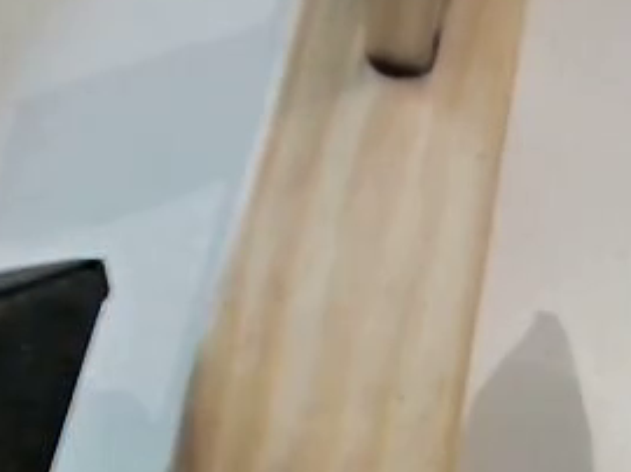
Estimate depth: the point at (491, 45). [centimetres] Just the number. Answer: 11.1
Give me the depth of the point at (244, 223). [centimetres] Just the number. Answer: 10.0
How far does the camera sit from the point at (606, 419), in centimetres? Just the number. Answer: 11.0
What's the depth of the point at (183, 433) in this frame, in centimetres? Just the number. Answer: 10.1
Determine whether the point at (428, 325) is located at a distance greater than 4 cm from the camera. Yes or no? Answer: Yes
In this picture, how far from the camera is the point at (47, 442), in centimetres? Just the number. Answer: 8.5
